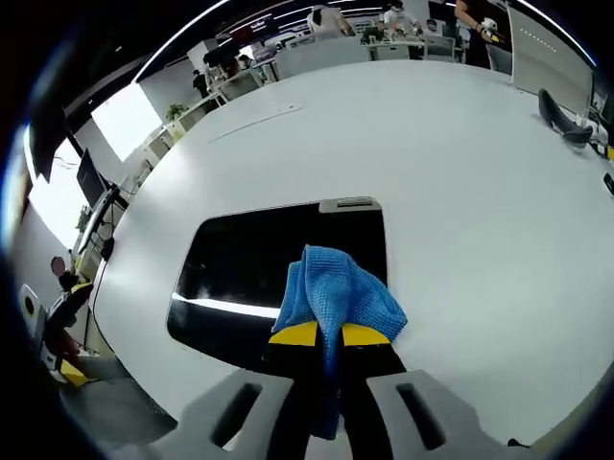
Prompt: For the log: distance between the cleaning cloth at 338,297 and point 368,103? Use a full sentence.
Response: Measured point to point, the cleaning cloth at 338,297 and point 368,103 are 39.0 cm apart.

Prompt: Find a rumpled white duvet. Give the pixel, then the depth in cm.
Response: No rumpled white duvet in view, so I can't say.

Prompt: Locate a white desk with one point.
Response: 460,192

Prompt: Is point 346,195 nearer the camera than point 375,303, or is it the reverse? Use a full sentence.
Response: In the depth comparison of point 346,195 and point 375,303, the closer one is point 375,303.

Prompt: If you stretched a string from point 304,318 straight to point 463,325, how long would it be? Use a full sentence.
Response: The straight-line distance between point 304,318 and point 463,325 is 11.2 cm.

